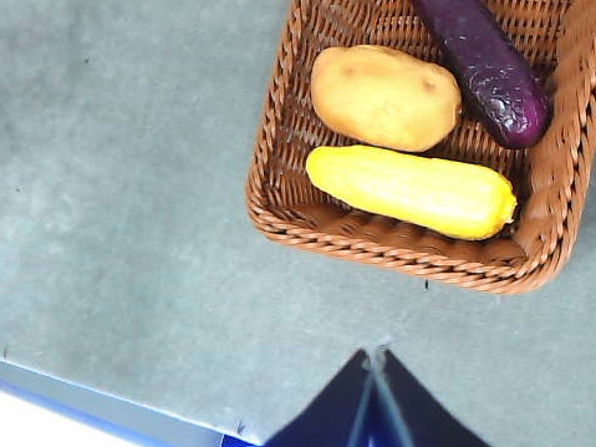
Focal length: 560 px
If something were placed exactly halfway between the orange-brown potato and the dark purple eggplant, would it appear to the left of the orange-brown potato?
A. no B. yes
A. no
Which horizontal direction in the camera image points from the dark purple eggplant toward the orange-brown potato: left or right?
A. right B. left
B. left
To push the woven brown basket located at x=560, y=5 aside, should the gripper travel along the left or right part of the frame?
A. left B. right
B. right
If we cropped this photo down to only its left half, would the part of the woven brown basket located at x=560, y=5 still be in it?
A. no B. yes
A. no
